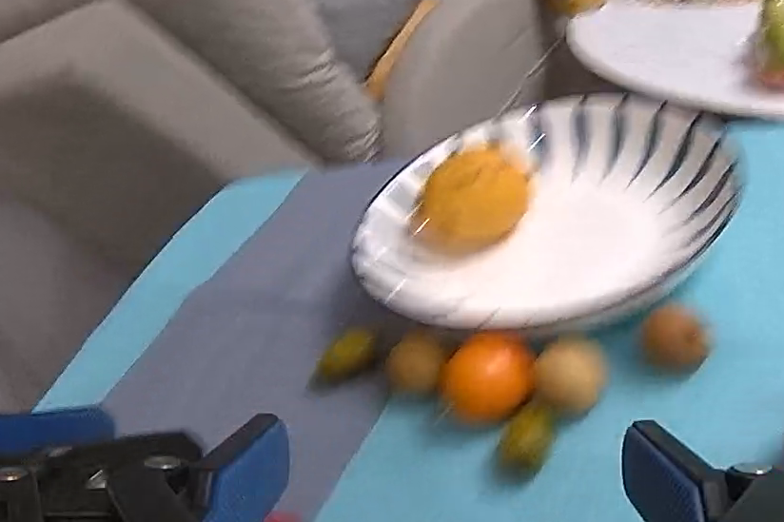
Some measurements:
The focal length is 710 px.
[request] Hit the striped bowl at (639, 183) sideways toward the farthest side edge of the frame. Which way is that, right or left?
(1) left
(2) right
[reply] 1
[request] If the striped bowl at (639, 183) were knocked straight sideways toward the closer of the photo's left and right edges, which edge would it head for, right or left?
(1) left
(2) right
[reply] 2
